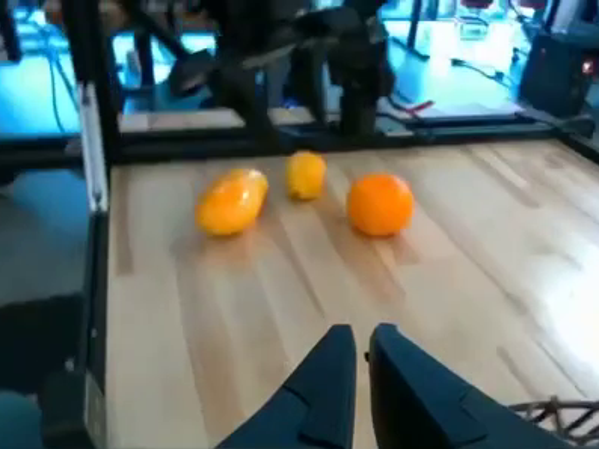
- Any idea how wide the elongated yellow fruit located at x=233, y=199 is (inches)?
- 2.4 inches
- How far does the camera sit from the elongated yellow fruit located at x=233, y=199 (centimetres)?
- 53.0 centimetres
